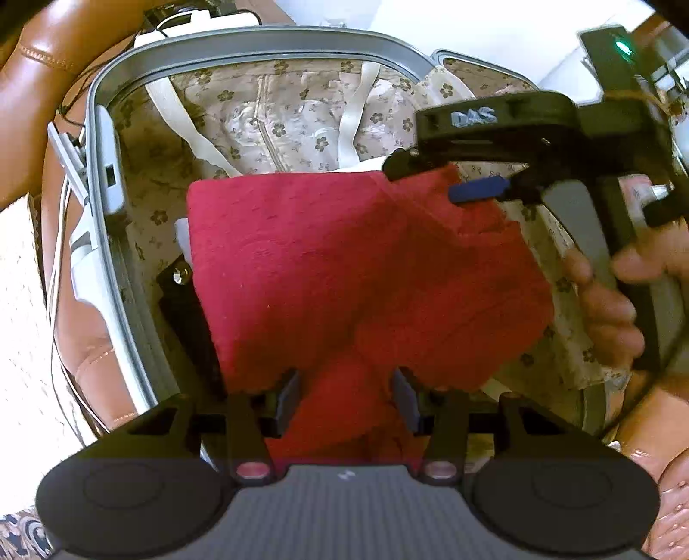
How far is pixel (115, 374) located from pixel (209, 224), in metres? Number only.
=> 0.215
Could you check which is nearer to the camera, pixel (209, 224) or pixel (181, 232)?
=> pixel (209, 224)
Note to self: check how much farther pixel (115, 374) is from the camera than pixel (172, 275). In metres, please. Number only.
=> 0.047
